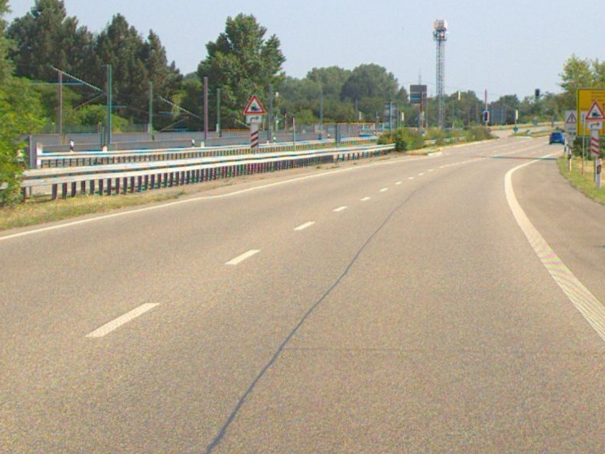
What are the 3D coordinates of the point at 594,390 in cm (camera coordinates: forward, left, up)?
(1481, -155, -86)

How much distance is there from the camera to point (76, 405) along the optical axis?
13.8 metres

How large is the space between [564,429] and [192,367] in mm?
3511

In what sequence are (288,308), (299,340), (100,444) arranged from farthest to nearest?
(288,308), (299,340), (100,444)

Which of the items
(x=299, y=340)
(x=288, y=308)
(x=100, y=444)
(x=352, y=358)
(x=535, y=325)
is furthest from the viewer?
(x=288, y=308)

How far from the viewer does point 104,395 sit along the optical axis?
14210 mm

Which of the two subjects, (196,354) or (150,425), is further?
(196,354)

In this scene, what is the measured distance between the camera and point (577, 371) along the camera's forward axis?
16.0 m

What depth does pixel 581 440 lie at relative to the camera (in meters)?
12.5

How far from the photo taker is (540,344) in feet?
58.4

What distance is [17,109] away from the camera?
169 feet

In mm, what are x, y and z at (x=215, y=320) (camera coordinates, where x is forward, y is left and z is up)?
(19669, 608, -654)

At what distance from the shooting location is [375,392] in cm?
1461

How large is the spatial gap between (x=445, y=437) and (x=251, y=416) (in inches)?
46.7

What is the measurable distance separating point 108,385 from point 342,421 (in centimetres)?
196

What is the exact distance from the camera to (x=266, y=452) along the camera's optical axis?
39.3 ft

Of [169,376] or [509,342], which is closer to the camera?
[169,376]

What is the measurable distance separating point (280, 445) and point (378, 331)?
6.42m

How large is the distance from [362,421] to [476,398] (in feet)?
3.85

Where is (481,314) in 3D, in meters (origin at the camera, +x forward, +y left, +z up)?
(20.53, -1.31, -0.64)

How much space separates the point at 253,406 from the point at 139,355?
2927mm

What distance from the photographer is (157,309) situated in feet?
68.2
